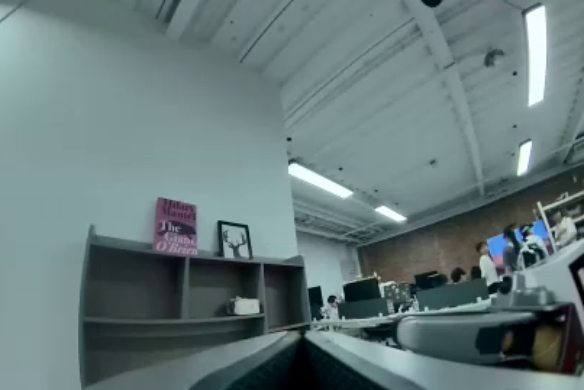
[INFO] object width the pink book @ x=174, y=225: 15.1 cm
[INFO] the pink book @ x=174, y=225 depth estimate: 75.4 cm
